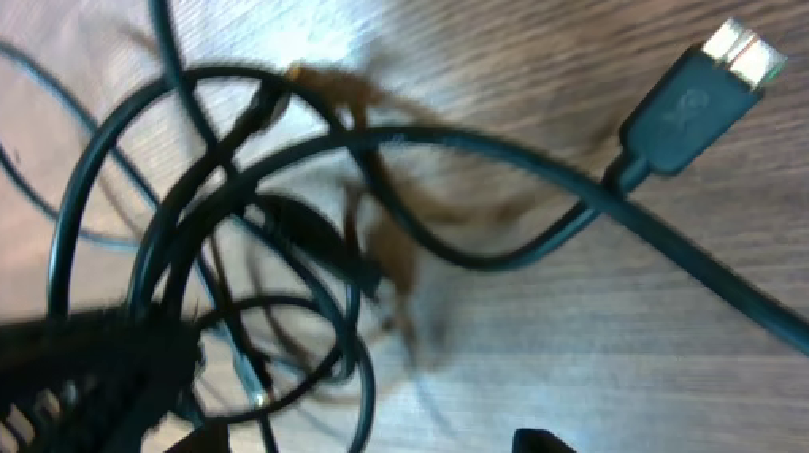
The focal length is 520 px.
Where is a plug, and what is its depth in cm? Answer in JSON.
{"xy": [708, 91], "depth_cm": 8.9}
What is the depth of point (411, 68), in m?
0.16
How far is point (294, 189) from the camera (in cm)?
20.2
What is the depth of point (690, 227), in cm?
13.1
